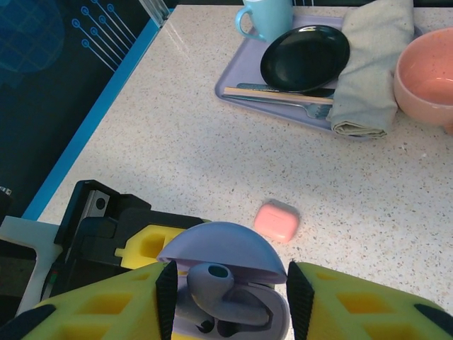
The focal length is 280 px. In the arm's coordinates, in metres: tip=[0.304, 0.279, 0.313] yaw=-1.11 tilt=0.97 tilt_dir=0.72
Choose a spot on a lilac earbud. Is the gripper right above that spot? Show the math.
Lilac earbud: pixel (209, 280)
Spot straight below the gripper: (231, 275)
Offset right in the picture ≈ -0.005 m
Offset up in the picture ≈ -0.001 m
Picture right, in the arm's axes = (cos(yaw), sin(yaw)) = (cos(-1.11), sin(-1.11)) = (0.445, -0.896)
Picture up, in the arm's axes = (-sin(yaw), cos(yaw)) = (0.896, 0.445)
Move = offset right * picture right + offset up * picture up = -0.005 * (0.445, -0.896) + (-0.001) * (0.896, 0.445) = (-0.003, 0.004) m
Goal = tip + move = (0.304, 0.279) + (-0.003, 0.004) = (0.301, 0.283) m
Distance to move = sqrt((-0.003)^2 + 0.004^2) = 0.005 m
Lined up (within 0.02 m)? 0.005 < 0.02, so yes
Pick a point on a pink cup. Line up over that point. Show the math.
Pink cup: pixel (423, 74)
Spot straight below the gripper: (231, 275)
Offset right in the picture ≈ 0.188 m
Offset up in the picture ≈ 0.280 m
Picture right, in the arm's axes = (cos(yaw), sin(yaw)) = (cos(-1.11), sin(-1.11)) = (0.445, -0.896)
Picture up, in the arm's axes = (-sin(yaw), cos(yaw)) = (0.896, 0.445)
Move = offset right * picture right + offset up * picture up = 0.188 * (0.445, -0.896) + 0.280 * (0.896, 0.445) = (0.335, -0.044) m
Goal = tip + move = (0.304, 0.279) + (0.335, -0.044) = (0.639, 0.235) m
Distance to move = sqrt(0.335^2 + (-0.044)^2) = 0.338 m
Lined up to begin with (within 0.02 m)? 0.338 >= 0.02, so no
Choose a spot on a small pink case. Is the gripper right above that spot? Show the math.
Small pink case: pixel (276, 223)
Spot straight below the gripper: (231, 275)
Offset right in the picture ≈ -0.037 m (measured parallel to the ground, though from here the point appears right of the landing spot)
Offset up in the picture ≈ 0.098 m
Picture right, in the arm's axes = (cos(yaw), sin(yaw)) = (cos(-1.11), sin(-1.11)) = (0.445, -0.896)
Picture up, in the arm's axes = (-sin(yaw), cos(yaw)) = (0.896, 0.445)
Move = offset right * picture right + offset up * picture up = -0.037 * (0.445, -0.896) + 0.098 * (0.896, 0.445) = (0.071, 0.077) m
Goal = tip + move = (0.304, 0.279) + (0.071, 0.077) = (0.375, 0.356) m
Distance to move = sqrt(0.071^2 + 0.077^2) = 0.105 m
Lined up (within 0.02 m)? 0.105 >= 0.02, so no
